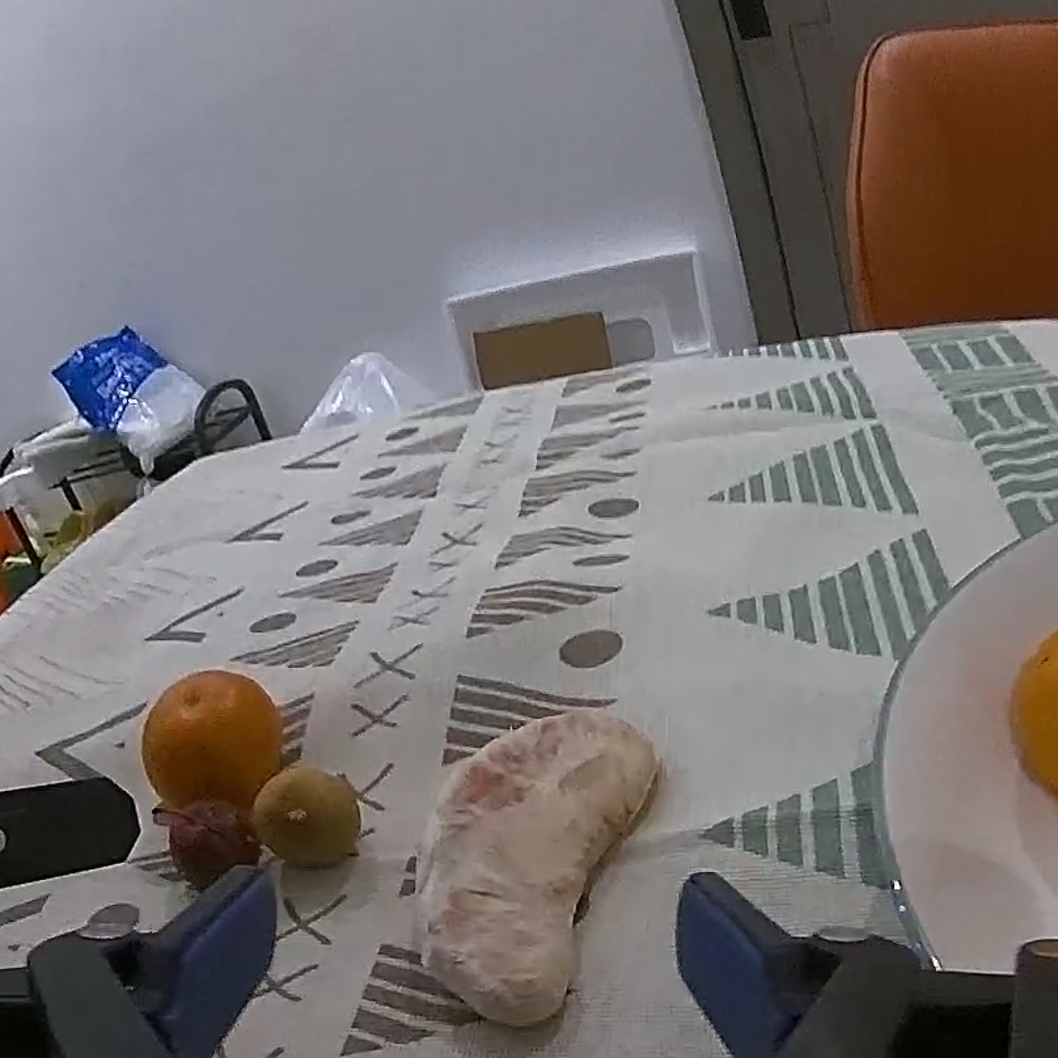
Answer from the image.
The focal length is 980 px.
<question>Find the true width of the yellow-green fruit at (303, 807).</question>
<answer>approximately 2.7 cm</answer>
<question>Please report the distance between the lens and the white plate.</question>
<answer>approximately 15.9 cm</answer>
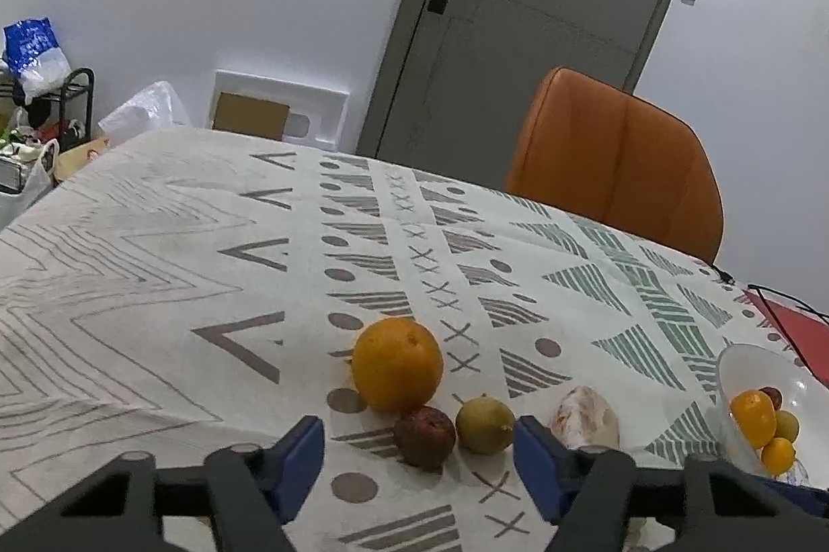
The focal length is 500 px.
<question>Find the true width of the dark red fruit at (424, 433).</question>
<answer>approximately 2.5 cm</answer>
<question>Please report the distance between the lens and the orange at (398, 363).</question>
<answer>approximately 20.3 cm</answer>
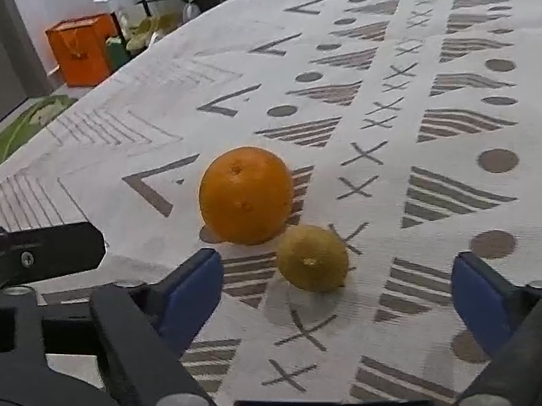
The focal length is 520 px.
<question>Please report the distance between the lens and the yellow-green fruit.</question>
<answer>approximately 18.2 cm</answer>
